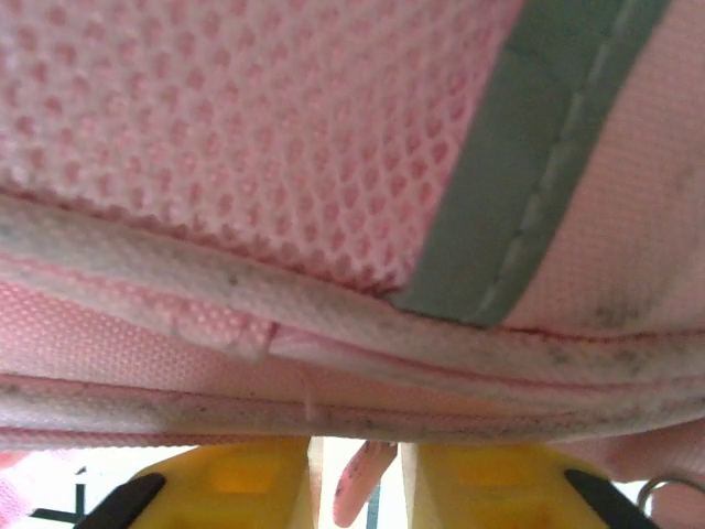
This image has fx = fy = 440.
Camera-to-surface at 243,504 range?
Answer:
The surface at 243,504 appears at a camera distance of 0.064 m.
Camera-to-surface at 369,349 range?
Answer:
The surface at 369,349 appears at a camera distance of 0.063 m.
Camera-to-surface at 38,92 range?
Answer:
The surface at 38,92 appears at a camera distance of 0.047 m.
